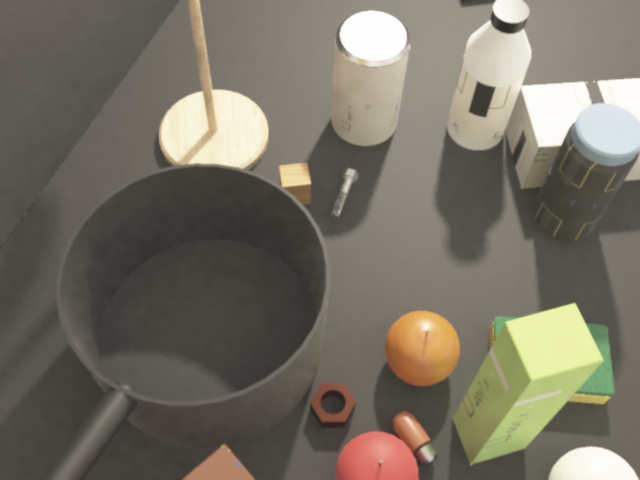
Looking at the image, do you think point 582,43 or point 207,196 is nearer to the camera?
point 207,196

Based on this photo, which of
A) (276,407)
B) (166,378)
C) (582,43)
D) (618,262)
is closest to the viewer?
(276,407)

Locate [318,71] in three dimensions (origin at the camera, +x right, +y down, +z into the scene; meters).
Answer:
(-0.002, -0.178, 0.832)

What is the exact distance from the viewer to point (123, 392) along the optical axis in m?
0.53

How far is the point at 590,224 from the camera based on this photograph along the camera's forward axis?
0.71 m

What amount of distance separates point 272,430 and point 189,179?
0.704 feet

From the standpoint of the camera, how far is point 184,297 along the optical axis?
2.270ft

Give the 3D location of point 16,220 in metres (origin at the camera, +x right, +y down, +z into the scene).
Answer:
(-0.351, -0.023, 0.910)

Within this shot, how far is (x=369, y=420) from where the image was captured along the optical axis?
64.4 centimetres

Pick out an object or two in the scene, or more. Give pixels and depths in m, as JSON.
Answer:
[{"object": "plug", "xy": [414, 438], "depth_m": 0.619}, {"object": "can", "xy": [368, 77], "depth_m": 0.692}]

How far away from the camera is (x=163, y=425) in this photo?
58.2 cm

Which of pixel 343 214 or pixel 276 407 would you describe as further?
pixel 343 214

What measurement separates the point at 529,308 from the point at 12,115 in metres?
0.56

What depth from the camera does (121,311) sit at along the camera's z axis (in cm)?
68.4

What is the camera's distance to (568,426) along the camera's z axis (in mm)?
645

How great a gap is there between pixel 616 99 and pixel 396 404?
13.82 inches

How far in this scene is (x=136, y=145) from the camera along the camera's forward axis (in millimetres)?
779

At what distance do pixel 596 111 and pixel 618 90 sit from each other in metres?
0.12
